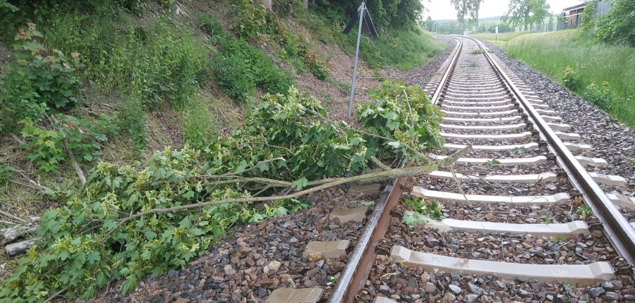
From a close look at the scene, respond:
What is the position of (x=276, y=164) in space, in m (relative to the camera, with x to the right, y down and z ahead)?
(-0.43, 0.14, 4.02)

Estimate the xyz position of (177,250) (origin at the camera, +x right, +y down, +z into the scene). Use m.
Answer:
(-1.08, 0.76, 2.96)

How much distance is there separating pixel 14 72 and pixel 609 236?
547 cm

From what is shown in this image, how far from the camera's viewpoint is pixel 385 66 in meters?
15.7

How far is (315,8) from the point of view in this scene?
51.6 ft

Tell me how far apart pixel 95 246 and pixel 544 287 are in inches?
123

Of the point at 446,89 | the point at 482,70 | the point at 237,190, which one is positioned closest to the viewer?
the point at 237,190

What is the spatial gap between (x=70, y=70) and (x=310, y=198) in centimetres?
319

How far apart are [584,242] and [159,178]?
336cm

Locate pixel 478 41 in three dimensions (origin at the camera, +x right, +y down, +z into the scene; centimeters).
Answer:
(1361, -930, 3259)

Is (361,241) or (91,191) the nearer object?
(361,241)

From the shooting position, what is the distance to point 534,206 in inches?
126

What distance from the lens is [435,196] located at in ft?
11.1

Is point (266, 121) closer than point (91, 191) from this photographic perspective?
No

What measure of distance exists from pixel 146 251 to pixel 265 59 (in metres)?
6.01

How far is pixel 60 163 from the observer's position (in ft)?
13.4

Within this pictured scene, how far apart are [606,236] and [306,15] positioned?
514 inches

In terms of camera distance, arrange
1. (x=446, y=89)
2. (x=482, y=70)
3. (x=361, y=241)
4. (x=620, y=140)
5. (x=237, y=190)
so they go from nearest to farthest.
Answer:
(x=361, y=241)
(x=237, y=190)
(x=620, y=140)
(x=446, y=89)
(x=482, y=70)

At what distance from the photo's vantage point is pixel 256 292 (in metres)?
2.29

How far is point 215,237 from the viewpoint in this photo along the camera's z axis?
311 cm

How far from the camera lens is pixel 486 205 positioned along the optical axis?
326cm

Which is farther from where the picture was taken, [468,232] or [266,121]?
[266,121]

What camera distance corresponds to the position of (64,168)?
13.3 ft
